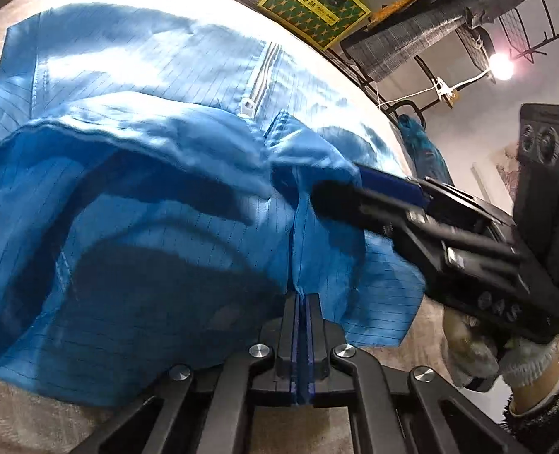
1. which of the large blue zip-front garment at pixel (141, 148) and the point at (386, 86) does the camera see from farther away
the point at (386, 86)
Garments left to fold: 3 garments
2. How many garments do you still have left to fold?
I have 3 garments left to fold.
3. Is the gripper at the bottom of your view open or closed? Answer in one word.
Closed
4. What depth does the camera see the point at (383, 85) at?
1380 mm
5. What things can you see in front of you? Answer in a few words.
A garment, grippers, a patterned item, a bright light
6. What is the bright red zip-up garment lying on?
The garment is blue, on a pale surface.
